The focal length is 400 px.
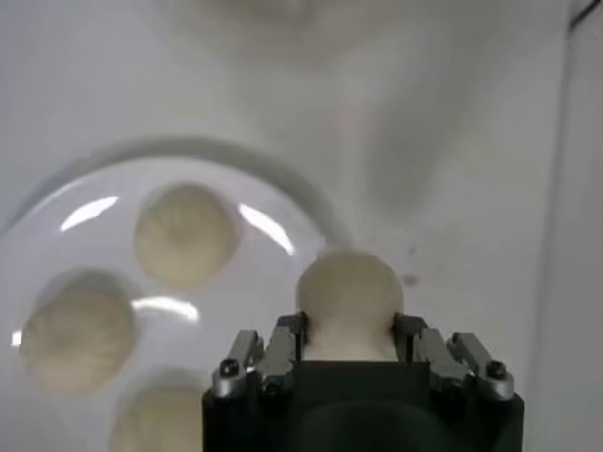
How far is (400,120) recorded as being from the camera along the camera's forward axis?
1.446ft

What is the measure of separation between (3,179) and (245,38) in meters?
0.263

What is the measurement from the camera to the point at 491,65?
1.502 ft

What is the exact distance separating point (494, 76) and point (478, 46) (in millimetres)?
40

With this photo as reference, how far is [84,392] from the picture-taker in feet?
1.268

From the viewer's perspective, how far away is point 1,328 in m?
0.369

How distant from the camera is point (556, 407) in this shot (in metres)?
0.462

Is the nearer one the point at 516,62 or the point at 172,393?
the point at 172,393

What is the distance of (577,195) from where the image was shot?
468 millimetres

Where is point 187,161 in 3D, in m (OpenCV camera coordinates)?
(-0.112, -0.064, 0.407)

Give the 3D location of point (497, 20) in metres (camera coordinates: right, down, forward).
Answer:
(0.234, -0.245, 0.461)

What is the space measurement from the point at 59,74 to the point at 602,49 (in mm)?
615

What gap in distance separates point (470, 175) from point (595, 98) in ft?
0.649

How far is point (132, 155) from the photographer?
0.399 metres

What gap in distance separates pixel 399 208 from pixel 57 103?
0.353m

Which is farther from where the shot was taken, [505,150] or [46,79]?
[505,150]

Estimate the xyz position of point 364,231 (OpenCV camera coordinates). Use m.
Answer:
(0.069, 0.006, 0.434)

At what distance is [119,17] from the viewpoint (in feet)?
1.311

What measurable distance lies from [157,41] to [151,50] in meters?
0.012

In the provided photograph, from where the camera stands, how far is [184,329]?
40.3 centimetres
